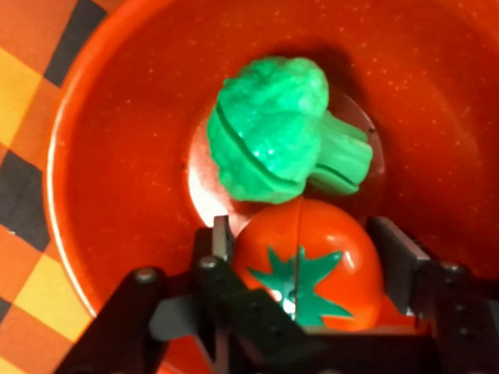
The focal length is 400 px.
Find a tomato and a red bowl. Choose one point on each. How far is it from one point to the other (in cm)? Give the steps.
Tomato: at (304, 251), depth ≈ 14.1 cm
Red bowl: at (448, 158), depth ≈ 15.4 cm
Gap across the image ≈ 6.8 cm
Depth gap = 15.4 − 14.1 = 1.3 cm
Straight-line distance = √(gap across the image² + depth gap²) = √(6.8² + 1.3²) = 6.9 cm
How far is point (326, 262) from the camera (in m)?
0.140
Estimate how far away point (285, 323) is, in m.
0.091
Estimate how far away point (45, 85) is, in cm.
19.5
